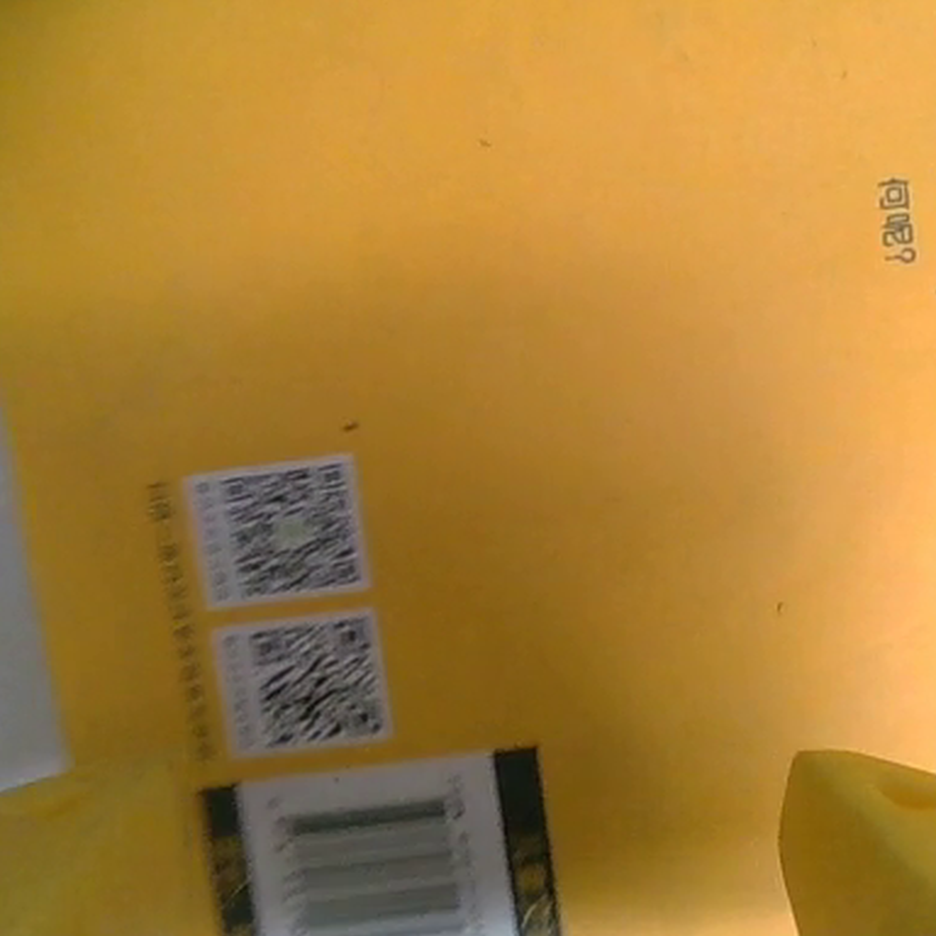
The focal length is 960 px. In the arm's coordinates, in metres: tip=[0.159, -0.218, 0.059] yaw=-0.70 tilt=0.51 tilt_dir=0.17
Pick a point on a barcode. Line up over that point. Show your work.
Barcode: pixel (393, 888)
Going straight down, the gripper lands at: (458, 772)
Gap right in the picture ≈ -0.006 m
Gap up in the picture ≈ -0.013 m
Picture right, in the arm's axes = (cos(yaw), sin(yaw)) = (cos(-0.70), sin(-0.70)) = (0.765, -0.644)
Picture up, in the arm's axes = (-sin(yaw), cos(yaw)) = (0.644, 0.765)
Move = gap right × picture right + gap up × picture up = -0.006 × (0.765, -0.644) + (-0.013) × (0.644, 0.765) = (-0.013, -0.006) m
Target = tip + move = (0.159, -0.218) + (-0.013, -0.006) = (0.146, -0.224) m
Length of the move = √((-0.013)² + (-0.006)²) = 0.014 m
Lined up before the move (within 0.02 m)? 0.014 < 0.02, so yes
